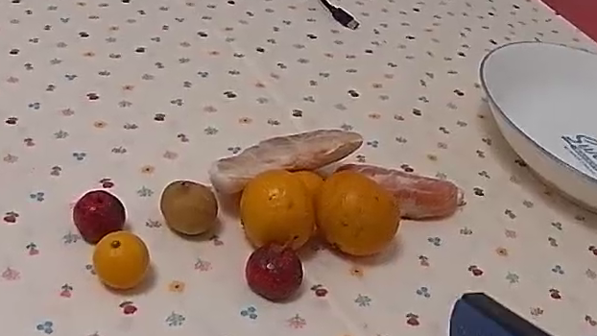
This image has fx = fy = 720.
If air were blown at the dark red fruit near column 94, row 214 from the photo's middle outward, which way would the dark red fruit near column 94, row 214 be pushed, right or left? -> Left
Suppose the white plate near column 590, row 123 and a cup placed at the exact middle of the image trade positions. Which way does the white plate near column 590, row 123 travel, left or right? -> Left
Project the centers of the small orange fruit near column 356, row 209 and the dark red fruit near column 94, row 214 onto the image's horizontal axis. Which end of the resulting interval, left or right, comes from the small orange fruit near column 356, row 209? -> Right
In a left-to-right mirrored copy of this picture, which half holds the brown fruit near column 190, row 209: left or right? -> Right
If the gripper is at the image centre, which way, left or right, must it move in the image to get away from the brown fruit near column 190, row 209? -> Right
